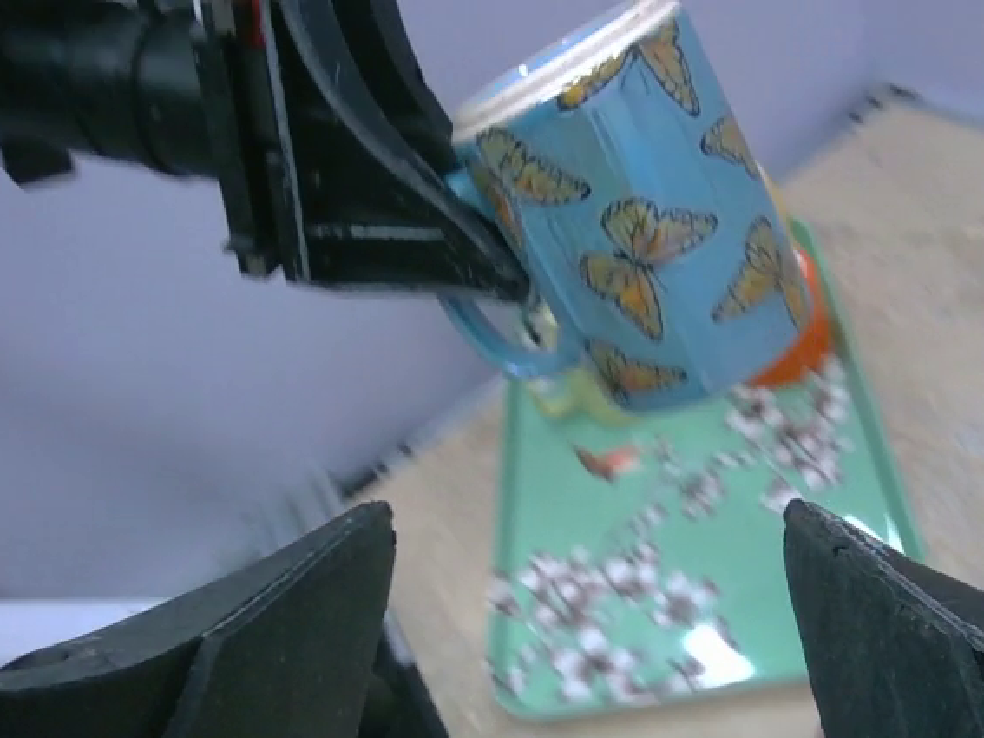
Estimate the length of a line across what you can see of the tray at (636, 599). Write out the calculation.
Actual size ≈ 31.0 cm
Opposite edges: (497, 549), (879, 423)
Size in pixels = √((879 - 497)² + (549 - 423)²) = 402 px
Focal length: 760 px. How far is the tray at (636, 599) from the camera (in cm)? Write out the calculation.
Distance = focal length · actual size / size in pixels = 760 · 31.0 / 402 = 58.6 cm
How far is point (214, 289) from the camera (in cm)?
61.7
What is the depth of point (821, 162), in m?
0.78
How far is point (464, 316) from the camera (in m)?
0.29
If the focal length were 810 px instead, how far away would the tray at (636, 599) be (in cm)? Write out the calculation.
Distance = focal length · actual size / size in pixels = 810 · 31.0 / 402 = 62.5 cm
